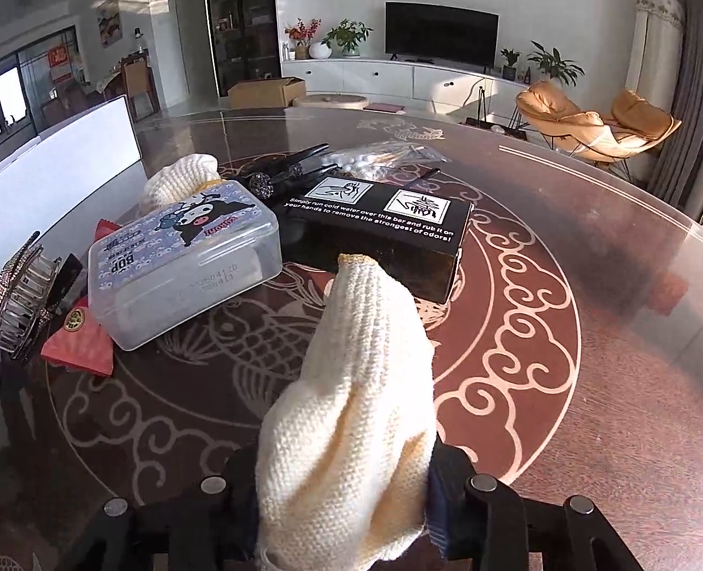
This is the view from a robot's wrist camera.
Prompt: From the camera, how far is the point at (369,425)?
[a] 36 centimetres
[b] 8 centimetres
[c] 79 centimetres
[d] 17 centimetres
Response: b

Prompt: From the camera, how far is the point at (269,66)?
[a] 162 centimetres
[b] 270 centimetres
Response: b

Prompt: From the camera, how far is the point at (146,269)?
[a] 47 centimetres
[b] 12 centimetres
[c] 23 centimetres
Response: b

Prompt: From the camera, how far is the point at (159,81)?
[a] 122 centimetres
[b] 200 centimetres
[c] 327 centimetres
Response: c

